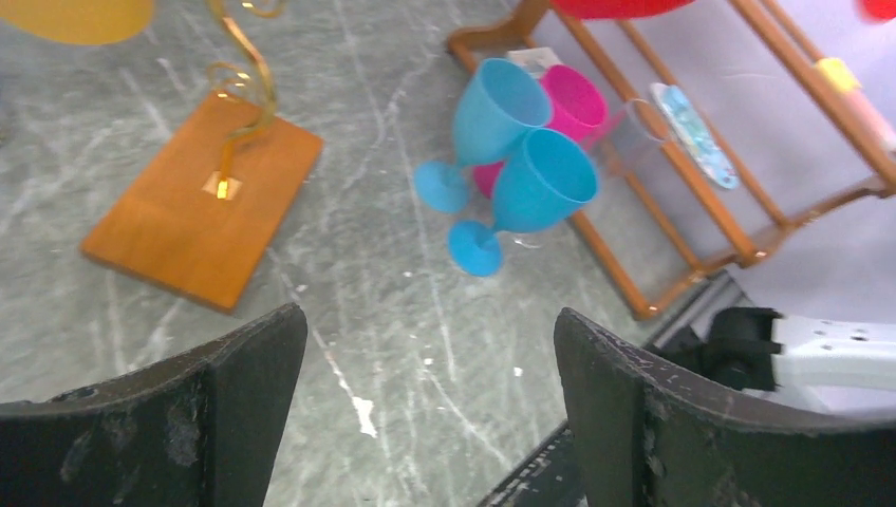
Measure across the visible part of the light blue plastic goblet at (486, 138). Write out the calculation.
Actual span ≈ 18.2 cm
Endpoints: (442, 211), (527, 72)
Apparent span = sqrt((527 - 442)^2 + (211 - 72)^2) = 163 px
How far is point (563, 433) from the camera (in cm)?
48.8
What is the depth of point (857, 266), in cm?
63.6
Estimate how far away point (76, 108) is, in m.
0.407
